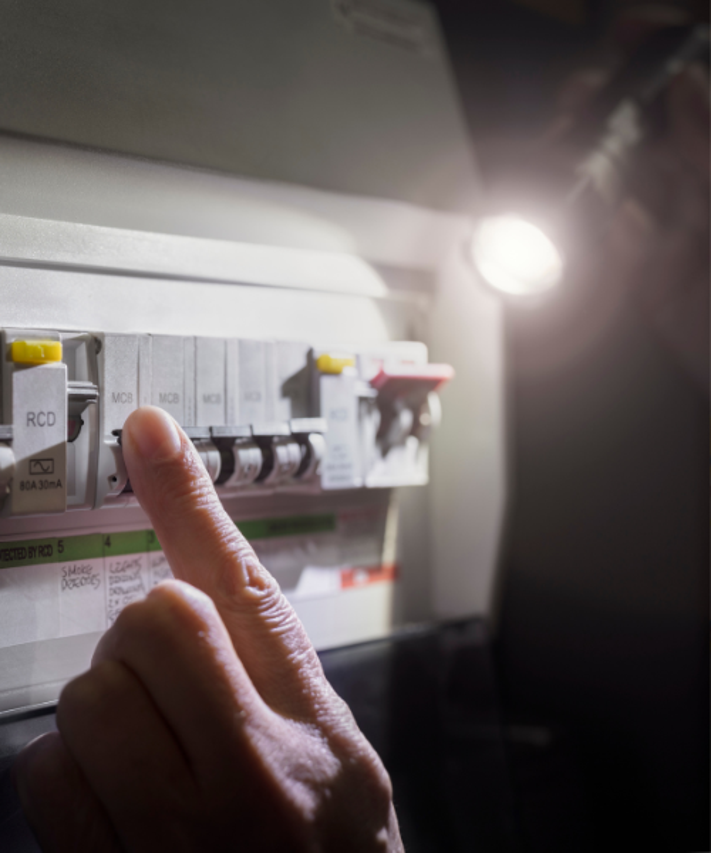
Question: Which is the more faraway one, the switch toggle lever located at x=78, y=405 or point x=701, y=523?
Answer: point x=701, y=523

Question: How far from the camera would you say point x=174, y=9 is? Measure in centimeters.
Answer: 29.4 centimeters

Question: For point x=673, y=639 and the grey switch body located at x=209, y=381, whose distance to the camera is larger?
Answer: point x=673, y=639

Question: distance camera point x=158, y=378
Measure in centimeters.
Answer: 27.9 centimeters

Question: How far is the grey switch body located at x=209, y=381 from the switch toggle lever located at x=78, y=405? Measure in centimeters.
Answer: 4.5 centimeters

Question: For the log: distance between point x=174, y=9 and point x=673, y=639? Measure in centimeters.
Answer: 33.1 centimeters

